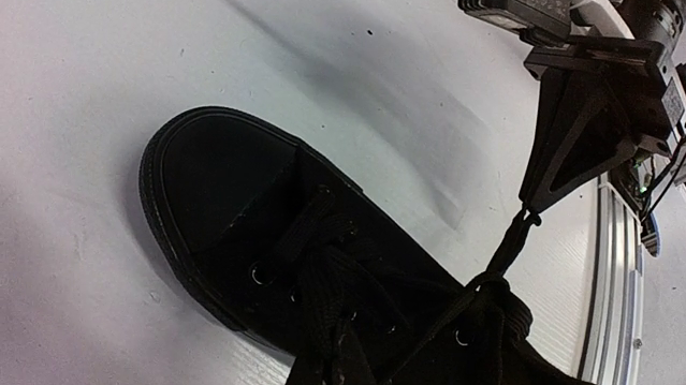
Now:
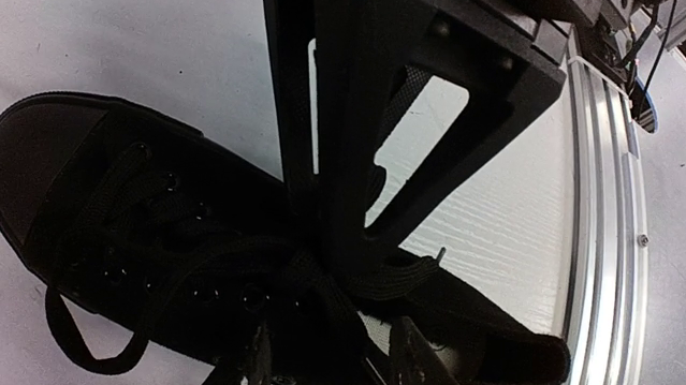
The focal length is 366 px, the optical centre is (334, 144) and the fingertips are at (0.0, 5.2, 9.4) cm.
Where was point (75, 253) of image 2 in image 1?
[269, 272]
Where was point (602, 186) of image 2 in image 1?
[613, 294]
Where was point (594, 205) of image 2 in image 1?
[605, 309]
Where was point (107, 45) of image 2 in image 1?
[255, 76]
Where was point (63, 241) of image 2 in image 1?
[259, 259]
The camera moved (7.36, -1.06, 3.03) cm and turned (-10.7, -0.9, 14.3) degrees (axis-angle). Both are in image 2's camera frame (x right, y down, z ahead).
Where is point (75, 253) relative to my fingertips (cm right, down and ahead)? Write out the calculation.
Match in image 1: (269, 272)
Lens distortion: too large to triangulate
Depth ≈ 9.8 cm
Right of the camera ≈ -8.7 cm
Down from the camera ≈ 3.6 cm
From the fingertips = (right, down, depth) − fingertips = (-8.7, 3.6, 9.8) − (0.0, 5.2, 9.4) = (-8.7, -1.6, 0.4) cm
Between the fingers? no
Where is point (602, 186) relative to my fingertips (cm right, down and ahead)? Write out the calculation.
Match in image 1: (613, 294)
Lens distortion: too large to triangulate
Depth ≈ 23.3 cm
Right of the camera ≈ 21.1 cm
Down from the camera ≈ 3.3 cm
From the fingertips = (right, down, depth) − fingertips = (21.1, 3.3, 23.3) − (0.0, 5.2, 9.4) = (21.1, -1.9, 13.9) cm
Between the fingers? no
